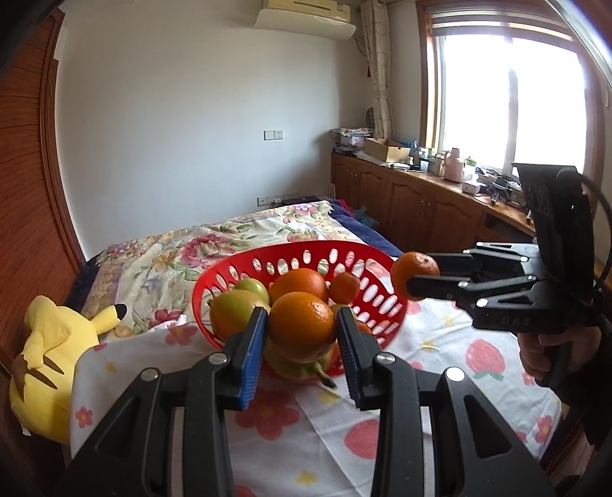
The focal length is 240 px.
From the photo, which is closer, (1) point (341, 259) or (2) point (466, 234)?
(1) point (341, 259)

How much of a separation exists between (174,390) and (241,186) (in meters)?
2.061

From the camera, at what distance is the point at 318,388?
245 mm

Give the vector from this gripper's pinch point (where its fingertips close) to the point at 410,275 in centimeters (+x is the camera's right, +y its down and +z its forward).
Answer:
(8.9, -1.6, 5.0)

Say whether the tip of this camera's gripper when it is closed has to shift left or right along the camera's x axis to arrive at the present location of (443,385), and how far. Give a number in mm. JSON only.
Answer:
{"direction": "right", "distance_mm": 49}

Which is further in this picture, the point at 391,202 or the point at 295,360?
the point at 391,202

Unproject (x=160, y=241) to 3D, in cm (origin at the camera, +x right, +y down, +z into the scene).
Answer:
(-75.7, -5.9, 107.1)

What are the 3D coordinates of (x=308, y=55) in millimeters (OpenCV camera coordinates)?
(36, -1762, 1545)

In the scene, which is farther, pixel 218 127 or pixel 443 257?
pixel 218 127

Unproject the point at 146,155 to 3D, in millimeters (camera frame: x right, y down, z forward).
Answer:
(-1251, -773, 1431)

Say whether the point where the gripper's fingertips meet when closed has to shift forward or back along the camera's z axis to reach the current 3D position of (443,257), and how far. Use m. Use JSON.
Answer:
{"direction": "forward", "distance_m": 0.067}

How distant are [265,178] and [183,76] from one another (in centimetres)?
119.1

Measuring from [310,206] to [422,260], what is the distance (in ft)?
4.141

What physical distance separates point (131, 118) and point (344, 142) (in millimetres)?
1872

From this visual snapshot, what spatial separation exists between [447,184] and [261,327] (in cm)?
154.1

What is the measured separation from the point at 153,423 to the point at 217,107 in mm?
2007

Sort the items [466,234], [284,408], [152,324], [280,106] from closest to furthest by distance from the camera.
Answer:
[284,408] → [152,324] → [466,234] → [280,106]

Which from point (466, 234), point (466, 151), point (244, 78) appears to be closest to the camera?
point (466, 234)

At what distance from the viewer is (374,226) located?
5.893 ft

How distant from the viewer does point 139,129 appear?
129.4 cm

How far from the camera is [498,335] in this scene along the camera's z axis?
0.283 meters

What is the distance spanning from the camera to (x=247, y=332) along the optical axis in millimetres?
95

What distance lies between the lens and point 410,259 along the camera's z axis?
18.9 centimetres

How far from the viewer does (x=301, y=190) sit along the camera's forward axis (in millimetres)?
2234

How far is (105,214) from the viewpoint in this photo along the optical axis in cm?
145.1

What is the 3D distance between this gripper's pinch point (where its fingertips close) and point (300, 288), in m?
0.165

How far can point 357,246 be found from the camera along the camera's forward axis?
0.339 m
